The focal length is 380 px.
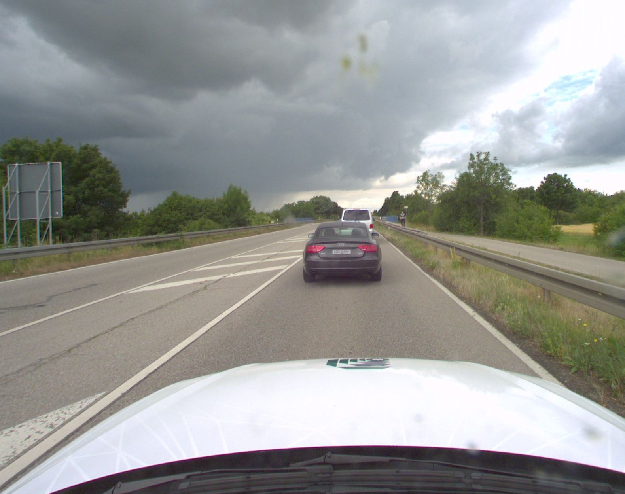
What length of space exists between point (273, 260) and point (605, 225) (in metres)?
12.9

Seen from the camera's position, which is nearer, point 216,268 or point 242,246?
point 216,268

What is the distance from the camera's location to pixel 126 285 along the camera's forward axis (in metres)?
9.43

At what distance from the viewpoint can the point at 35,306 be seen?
7.56m

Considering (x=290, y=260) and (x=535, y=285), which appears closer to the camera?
(x=535, y=285)

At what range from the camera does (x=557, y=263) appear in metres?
11.0

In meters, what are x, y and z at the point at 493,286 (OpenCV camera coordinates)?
(3.19, 0.68, 6.49)

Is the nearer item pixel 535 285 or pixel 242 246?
pixel 535 285

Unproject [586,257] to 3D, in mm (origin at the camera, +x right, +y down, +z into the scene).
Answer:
(9325, 378, 12154)

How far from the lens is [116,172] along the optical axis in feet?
103

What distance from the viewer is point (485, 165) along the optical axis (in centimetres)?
2592

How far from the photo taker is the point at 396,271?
405 inches

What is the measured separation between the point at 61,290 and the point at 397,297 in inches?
289

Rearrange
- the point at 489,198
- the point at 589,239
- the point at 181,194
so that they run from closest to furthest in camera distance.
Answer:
the point at 589,239 < the point at 489,198 < the point at 181,194

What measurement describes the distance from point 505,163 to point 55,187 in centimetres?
2491

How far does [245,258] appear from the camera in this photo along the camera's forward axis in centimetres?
1497

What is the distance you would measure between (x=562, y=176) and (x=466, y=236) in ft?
157

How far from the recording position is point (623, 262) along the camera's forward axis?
10892 millimetres

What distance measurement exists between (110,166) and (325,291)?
3083 cm

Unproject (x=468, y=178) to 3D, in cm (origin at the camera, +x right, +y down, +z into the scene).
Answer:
(1079, -459, 2506)

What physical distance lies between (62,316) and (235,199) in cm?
3629

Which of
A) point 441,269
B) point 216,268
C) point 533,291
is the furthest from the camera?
point 216,268

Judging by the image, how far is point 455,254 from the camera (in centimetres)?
920
